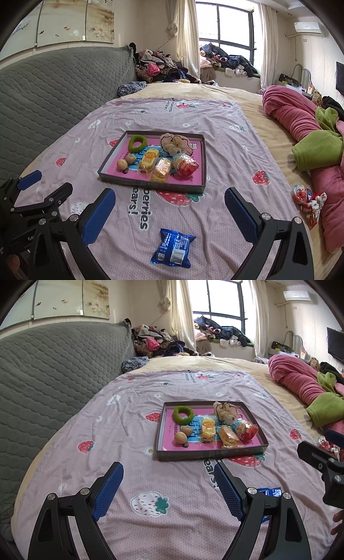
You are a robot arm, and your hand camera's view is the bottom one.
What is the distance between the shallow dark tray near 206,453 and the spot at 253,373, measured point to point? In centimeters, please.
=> 99.3 cm.
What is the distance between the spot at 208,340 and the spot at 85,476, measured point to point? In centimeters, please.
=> 288.2 cm.
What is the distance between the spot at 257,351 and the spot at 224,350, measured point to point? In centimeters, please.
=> 76.3 cm.
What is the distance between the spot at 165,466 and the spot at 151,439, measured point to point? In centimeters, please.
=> 11.0 cm.
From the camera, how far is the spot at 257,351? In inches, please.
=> 81.1 in.
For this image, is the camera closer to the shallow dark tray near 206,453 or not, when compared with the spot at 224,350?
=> Yes.
